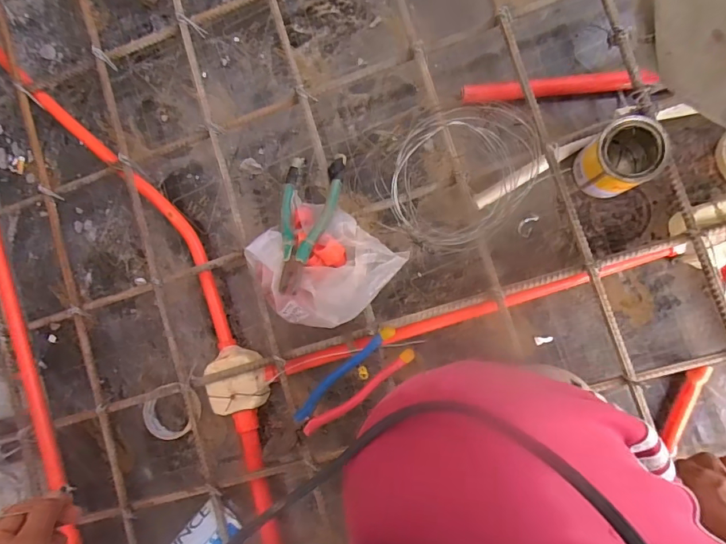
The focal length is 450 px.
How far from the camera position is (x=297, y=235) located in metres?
0.646

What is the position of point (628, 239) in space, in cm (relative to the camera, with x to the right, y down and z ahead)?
(37.3, -4.6, 63.1)

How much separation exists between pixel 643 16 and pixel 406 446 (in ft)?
1.329

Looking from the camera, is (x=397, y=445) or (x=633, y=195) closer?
(x=397, y=445)

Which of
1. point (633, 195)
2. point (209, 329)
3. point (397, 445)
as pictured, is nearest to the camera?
point (397, 445)

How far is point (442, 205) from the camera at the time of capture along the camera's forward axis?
0.696m

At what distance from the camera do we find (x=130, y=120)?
2.583 ft

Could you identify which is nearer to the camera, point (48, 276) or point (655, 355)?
point (655, 355)

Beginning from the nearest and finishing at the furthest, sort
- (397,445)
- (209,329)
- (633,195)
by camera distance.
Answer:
(397,445) → (633,195) → (209,329)

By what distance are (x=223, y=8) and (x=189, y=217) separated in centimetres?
34.1

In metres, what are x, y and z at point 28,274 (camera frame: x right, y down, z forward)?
(-0.591, 0.004, 0.796)

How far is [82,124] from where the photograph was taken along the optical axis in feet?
2.545

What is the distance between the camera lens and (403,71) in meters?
0.726

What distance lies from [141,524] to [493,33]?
36.58 inches

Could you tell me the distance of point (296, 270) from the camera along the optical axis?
0.632 meters

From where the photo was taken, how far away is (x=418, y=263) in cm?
69.5

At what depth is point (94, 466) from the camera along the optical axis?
81.6cm

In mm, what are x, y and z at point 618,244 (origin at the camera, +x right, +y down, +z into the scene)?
(364, -39, 640)

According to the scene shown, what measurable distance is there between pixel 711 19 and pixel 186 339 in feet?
2.488

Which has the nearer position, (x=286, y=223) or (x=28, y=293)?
(x=286, y=223)

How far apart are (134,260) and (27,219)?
0.714 ft

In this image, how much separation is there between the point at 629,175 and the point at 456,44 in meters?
0.319

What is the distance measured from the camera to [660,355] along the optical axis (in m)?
0.627
